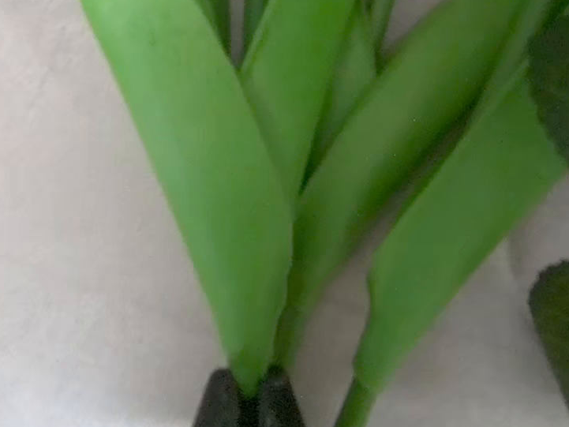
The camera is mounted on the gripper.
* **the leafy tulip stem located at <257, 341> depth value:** 9.4cm
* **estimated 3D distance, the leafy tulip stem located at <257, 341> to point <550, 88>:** 5.8cm
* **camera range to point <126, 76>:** 7.9cm
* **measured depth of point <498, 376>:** 11.6cm
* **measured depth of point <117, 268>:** 11.1cm
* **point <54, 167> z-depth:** 10.7cm
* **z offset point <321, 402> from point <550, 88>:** 3.8cm
